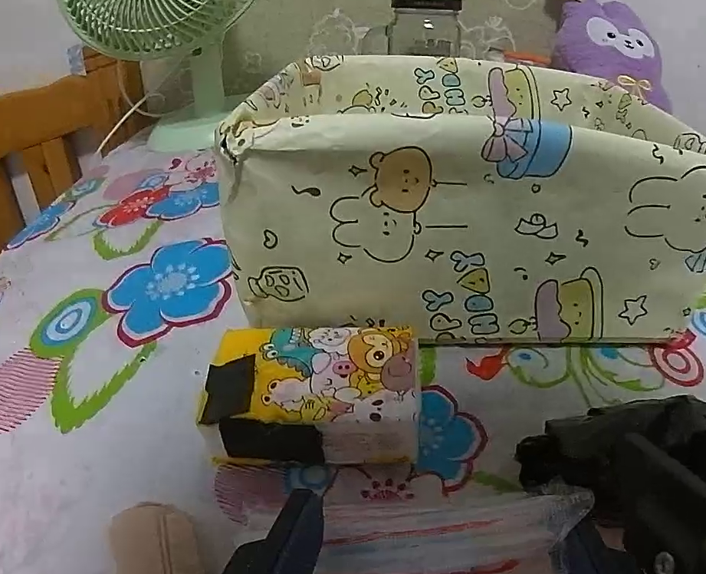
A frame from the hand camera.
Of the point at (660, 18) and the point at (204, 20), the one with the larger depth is the point at (660, 18).
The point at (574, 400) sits 16.5 centimeters from the camera.
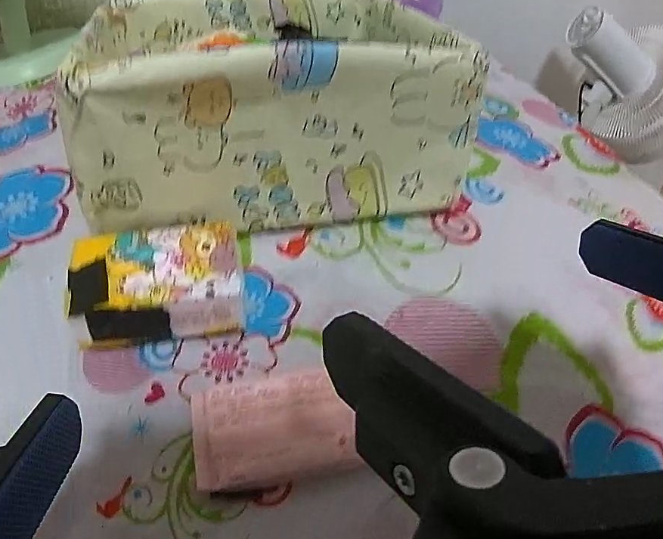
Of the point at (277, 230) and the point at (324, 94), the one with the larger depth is the point at (277, 230).
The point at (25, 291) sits 19.1 centimeters from the camera.
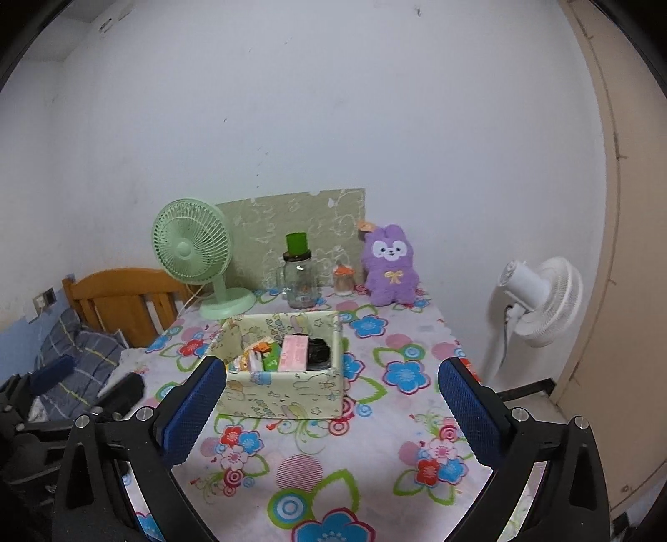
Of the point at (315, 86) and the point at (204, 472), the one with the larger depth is the point at (315, 86).
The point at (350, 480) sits 23.9 centimeters from the camera.
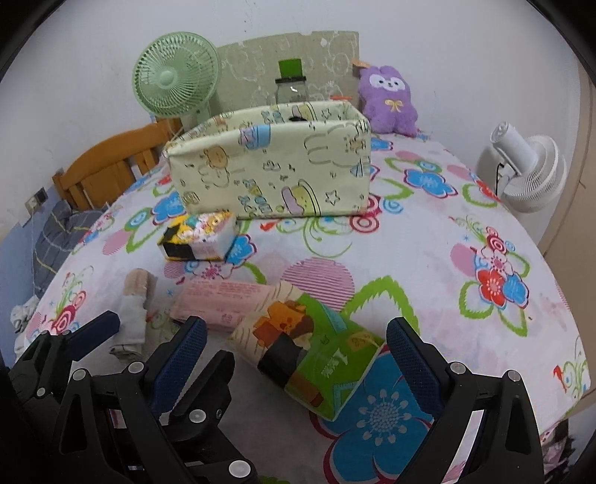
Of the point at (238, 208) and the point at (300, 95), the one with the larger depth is the point at (300, 95).
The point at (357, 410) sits 10.3 centimeters from the camera.
